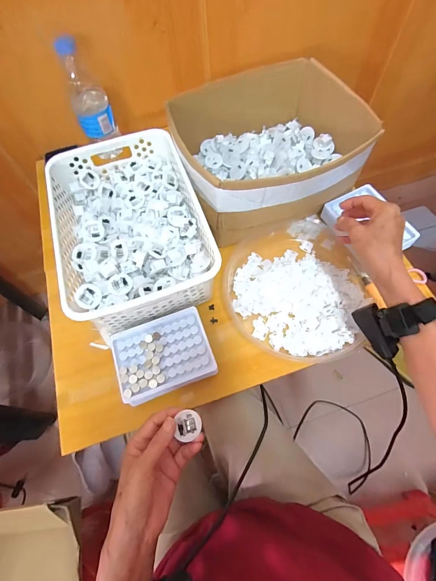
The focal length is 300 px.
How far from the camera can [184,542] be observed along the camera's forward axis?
37.7 cm

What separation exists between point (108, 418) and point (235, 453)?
189mm

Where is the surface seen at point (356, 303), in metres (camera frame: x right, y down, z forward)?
(0.216, 0.020, 0.463)

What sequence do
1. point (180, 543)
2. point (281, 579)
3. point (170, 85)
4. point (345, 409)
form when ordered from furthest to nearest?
point (345, 409)
point (170, 85)
point (180, 543)
point (281, 579)

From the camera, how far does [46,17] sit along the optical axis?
0.479 meters

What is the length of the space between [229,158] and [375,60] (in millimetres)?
490

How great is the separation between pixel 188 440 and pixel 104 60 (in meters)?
0.656

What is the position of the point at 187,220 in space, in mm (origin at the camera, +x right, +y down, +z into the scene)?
(-47, -108, 457)

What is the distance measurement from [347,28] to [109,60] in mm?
498

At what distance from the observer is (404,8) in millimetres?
623

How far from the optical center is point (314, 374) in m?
0.884

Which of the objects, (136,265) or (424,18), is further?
(424,18)

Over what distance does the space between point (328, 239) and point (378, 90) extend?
1.750 ft

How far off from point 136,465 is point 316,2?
0.838m

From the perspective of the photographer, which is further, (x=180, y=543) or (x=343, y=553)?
(x=180, y=543)

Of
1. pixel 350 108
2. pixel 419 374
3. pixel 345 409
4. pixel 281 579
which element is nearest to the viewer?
pixel 281 579

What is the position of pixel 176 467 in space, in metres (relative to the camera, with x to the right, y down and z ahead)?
(-0.047, 0.202, 0.339)

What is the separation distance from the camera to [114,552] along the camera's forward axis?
10.69 inches

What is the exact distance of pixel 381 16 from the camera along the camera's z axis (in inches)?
24.60

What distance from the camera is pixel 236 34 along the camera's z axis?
22.77 inches

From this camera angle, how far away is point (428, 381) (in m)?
0.313

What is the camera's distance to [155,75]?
59.6cm

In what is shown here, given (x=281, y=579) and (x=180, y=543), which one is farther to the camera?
(x=180, y=543)
